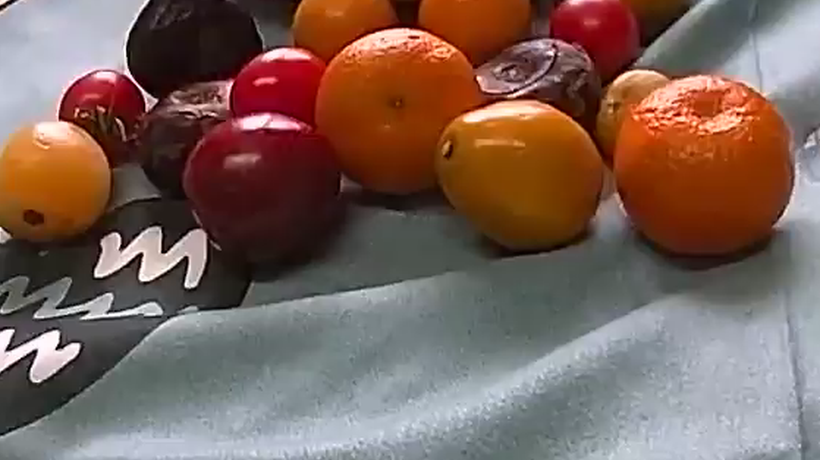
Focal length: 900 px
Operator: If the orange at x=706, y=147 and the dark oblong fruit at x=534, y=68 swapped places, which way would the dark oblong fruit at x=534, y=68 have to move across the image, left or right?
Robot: right
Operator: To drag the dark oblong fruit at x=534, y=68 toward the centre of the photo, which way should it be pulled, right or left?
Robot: left
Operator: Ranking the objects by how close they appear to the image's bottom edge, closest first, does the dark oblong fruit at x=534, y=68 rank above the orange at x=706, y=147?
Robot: no
